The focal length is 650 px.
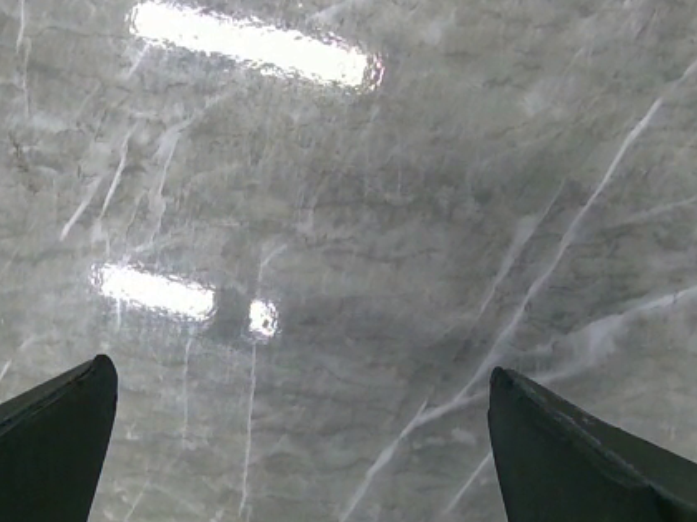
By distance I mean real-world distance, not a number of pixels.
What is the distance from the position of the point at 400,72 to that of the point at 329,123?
26 millimetres

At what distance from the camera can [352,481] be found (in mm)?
225

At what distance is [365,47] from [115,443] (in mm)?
157

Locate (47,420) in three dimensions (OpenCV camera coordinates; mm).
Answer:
(-53, 28, 111)

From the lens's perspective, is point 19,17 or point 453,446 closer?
point 19,17

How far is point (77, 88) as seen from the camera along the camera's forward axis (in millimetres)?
200

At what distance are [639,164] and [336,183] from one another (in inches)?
3.66

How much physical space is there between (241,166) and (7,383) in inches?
4.45

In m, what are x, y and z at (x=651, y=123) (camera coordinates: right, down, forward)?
(0.091, -0.041, 0.201)

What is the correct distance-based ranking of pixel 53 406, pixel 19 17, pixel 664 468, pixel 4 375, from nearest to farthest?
pixel 664 468 < pixel 53 406 < pixel 19 17 < pixel 4 375

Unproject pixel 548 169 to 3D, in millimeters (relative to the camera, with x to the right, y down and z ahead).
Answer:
(61, -28, 203)

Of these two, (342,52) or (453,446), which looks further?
(453,446)

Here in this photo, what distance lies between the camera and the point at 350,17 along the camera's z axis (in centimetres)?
19.6

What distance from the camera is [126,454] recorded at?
224 millimetres

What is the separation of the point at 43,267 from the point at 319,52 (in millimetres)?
113

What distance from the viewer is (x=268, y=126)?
202 mm

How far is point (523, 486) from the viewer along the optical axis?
0.402 feet

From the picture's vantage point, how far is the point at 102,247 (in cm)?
21.0

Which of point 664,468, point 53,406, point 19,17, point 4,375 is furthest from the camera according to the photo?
point 4,375

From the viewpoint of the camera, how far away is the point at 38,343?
8.52 inches

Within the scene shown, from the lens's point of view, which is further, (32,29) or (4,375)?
(4,375)

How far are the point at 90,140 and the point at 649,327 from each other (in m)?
0.189

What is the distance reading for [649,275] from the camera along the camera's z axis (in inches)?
8.24
